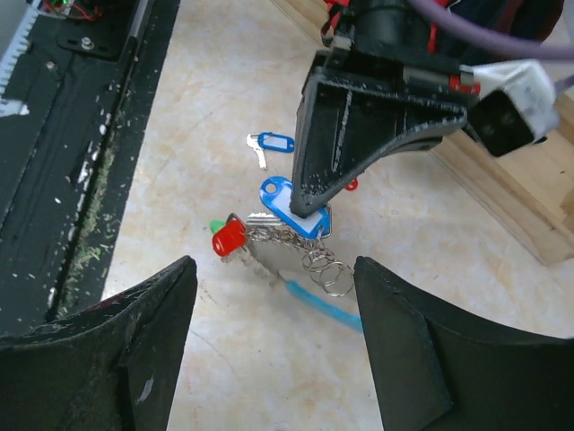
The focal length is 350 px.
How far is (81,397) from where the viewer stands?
2.42 inches

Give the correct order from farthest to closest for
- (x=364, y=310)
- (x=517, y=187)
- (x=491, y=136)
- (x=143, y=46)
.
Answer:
(x=143, y=46) → (x=517, y=187) → (x=491, y=136) → (x=364, y=310)

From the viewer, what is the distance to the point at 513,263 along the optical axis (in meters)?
0.448

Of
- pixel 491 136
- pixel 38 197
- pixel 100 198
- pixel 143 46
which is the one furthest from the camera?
pixel 143 46

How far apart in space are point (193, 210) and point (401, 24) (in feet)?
0.878

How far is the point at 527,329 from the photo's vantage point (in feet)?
1.363

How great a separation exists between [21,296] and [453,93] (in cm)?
38.7

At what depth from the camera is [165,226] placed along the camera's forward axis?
373 millimetres

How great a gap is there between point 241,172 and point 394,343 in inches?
13.23

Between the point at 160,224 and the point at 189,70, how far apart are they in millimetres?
215

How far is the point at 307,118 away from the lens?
20.6cm

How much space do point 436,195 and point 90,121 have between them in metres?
0.434

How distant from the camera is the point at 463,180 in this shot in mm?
471

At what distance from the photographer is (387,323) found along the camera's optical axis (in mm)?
108

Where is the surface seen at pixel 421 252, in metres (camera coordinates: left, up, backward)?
(-0.163, -0.042, -0.425)

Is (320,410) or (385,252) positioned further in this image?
(385,252)

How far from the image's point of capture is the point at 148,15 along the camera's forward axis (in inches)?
18.88

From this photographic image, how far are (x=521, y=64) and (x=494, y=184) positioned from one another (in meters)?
0.257

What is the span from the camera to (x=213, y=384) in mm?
327

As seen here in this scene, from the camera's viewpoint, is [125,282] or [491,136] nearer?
[491,136]

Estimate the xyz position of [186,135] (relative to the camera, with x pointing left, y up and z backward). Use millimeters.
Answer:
(119, 99, -419)

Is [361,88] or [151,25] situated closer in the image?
[361,88]

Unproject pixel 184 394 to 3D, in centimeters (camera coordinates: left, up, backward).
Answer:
(9.4, -16.1, -31.9)
